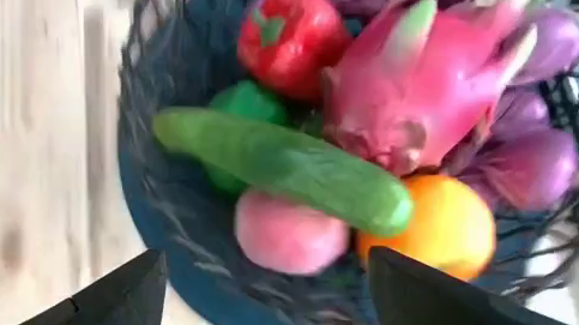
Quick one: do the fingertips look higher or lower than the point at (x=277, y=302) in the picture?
Higher
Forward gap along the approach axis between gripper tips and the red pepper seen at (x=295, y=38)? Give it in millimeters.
Approx. 168 millimeters
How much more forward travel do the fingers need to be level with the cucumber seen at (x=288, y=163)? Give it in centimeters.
Approx. 10.0 centimeters
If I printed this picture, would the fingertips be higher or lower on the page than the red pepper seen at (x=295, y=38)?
Lower
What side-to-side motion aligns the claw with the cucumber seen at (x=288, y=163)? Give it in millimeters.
17 millimeters right
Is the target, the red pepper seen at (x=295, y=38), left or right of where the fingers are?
Right
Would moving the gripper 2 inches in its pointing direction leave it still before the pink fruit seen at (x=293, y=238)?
Yes
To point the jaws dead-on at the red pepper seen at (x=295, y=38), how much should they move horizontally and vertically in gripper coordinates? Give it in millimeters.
27 millimeters right, then 62 millimeters up
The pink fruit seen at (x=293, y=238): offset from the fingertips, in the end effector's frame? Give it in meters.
0.023 meters right, then 0.048 meters down, then 0.109 meters forward
